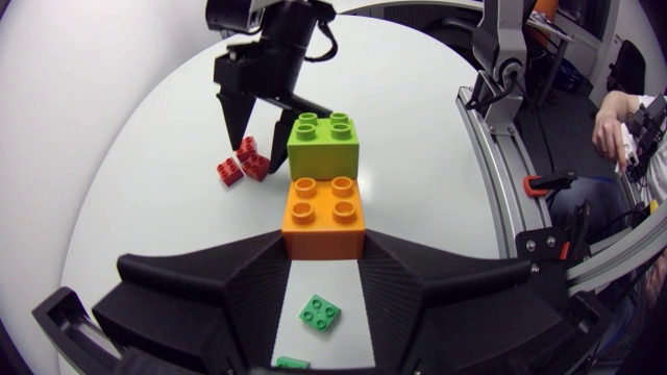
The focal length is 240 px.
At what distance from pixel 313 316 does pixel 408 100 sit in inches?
14.67

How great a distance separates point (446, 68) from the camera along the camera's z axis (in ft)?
1.480

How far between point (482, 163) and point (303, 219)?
317 mm

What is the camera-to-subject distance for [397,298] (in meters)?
0.047

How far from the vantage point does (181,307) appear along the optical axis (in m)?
0.032

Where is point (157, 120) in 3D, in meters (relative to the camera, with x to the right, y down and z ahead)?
(-0.422, -0.126, 0.493)

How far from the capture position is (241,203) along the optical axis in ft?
1.054

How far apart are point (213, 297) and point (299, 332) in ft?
0.781

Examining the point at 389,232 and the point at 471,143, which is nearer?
the point at 389,232

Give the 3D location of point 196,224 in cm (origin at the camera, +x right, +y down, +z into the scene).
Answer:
(-18.6, 8.2, 30.9)

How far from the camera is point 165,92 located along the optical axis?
1.903 ft

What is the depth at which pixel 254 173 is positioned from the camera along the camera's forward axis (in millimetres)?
324

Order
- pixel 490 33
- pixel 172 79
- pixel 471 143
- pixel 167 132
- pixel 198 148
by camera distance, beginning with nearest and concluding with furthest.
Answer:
pixel 490 33, pixel 471 143, pixel 198 148, pixel 167 132, pixel 172 79

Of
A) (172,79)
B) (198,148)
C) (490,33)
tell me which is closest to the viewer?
(490,33)

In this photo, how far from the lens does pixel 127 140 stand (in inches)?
18.76

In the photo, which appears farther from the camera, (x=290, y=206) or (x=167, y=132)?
(x=167, y=132)

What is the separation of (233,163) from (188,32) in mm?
861

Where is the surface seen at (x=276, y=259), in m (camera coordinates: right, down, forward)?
(-0.016, 0.031, 0.077)

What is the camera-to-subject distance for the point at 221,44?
71.1 centimetres

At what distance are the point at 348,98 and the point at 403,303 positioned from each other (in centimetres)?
41.1

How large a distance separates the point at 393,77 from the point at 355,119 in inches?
5.94

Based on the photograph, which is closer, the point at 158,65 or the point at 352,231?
the point at 352,231

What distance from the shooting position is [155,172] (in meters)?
0.386
